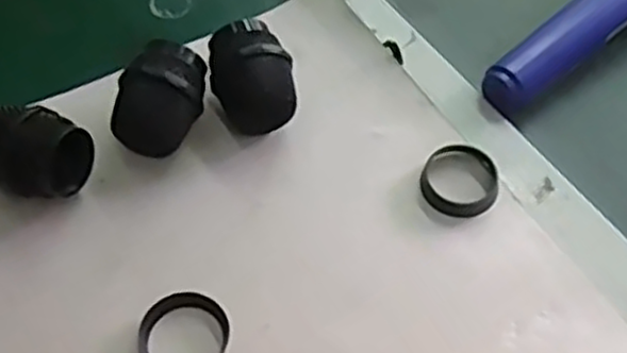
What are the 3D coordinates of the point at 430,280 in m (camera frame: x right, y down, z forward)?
(0.062, 0.055, 0.420)

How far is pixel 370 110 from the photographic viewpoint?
0.476 metres

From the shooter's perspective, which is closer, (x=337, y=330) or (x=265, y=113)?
(x=337, y=330)

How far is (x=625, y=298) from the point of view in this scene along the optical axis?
0.413 metres

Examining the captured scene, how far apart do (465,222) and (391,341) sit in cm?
8.3

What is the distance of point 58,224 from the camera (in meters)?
0.430

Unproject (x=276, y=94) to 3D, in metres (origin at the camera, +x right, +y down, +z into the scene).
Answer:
(-0.022, -0.048, 0.460)

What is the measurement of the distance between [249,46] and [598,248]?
0.730 feet

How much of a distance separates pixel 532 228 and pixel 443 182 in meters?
0.055

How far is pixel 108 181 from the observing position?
45.7 cm

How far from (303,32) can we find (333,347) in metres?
0.218

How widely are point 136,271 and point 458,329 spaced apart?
0.551 ft

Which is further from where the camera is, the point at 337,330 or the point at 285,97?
the point at 285,97

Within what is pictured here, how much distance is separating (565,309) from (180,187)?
0.720ft

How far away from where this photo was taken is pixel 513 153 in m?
0.466

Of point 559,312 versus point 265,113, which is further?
point 265,113

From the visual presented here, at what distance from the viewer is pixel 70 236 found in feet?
1.390

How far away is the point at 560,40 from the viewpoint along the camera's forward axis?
0.500 meters

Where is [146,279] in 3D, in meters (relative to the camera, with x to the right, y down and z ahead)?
(-0.086, 0.053, 0.406)

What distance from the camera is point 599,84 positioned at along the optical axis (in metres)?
0.538

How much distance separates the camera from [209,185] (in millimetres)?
451
